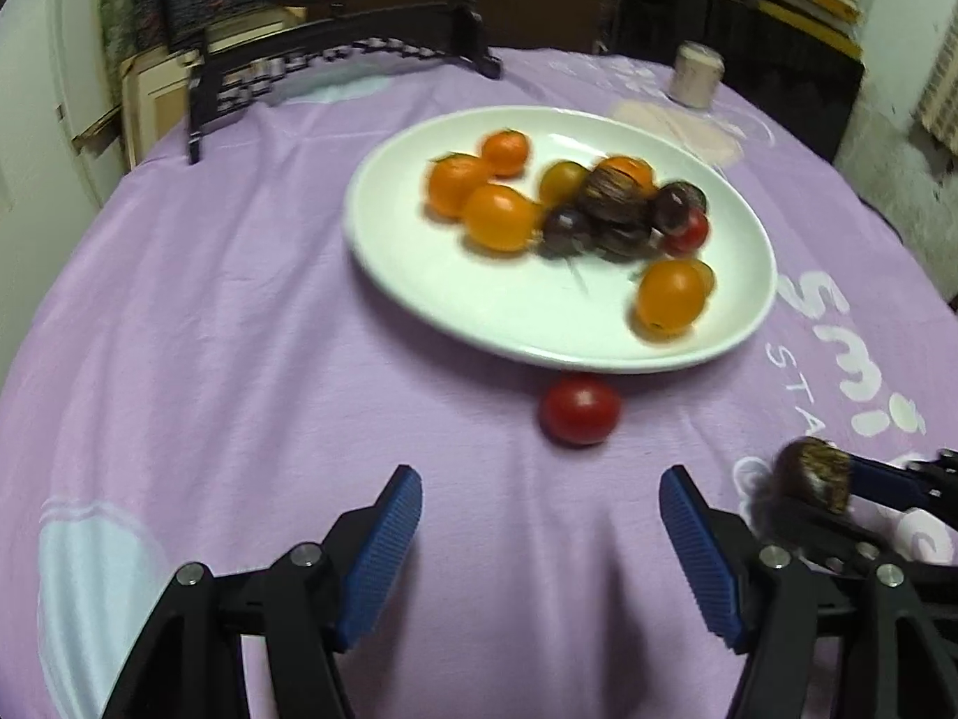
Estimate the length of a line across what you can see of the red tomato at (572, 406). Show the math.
True size ≈ 3.1 cm
Endpoints: (543, 397), (617, 422)
Size in the image = √((617 - 543)² + (422 - 397)²) = 78 px
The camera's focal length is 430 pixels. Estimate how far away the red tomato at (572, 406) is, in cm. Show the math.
Depth = focal length × true size / size in the image = 430 × 3.1 / 78 = 17.1 cm
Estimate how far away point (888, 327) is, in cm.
26.4
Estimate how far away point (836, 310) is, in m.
0.263
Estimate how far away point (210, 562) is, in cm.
11.5
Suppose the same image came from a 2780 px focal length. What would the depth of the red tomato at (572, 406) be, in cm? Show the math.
Depth = focal length × true size / size in the image = 2780 × 3.1 / 78 = 110.5 cm
